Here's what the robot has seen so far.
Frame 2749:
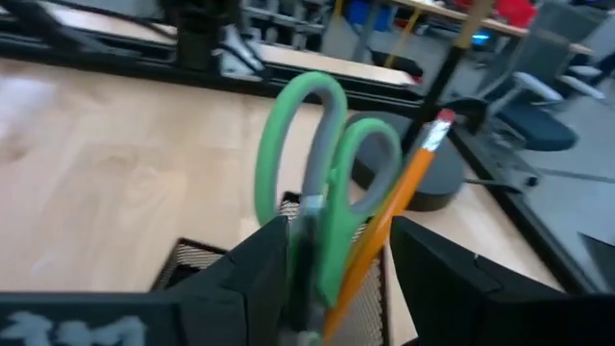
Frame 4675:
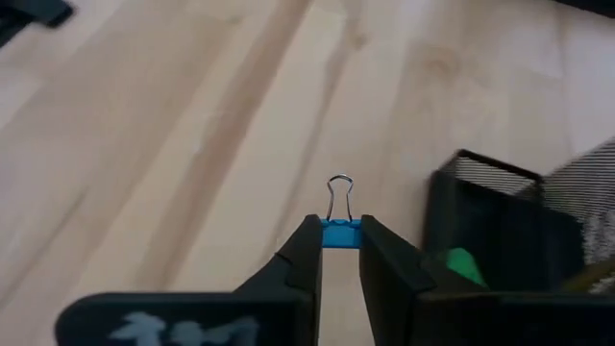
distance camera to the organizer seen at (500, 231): 0.201 metres
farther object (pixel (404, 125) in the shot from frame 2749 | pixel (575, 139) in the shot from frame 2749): Pixel (575, 139) in the shot from frame 2749
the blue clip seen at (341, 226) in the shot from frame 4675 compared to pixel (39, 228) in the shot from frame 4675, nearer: The blue clip seen at (341, 226) in the shot from frame 4675
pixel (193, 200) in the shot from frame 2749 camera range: 0.263 metres
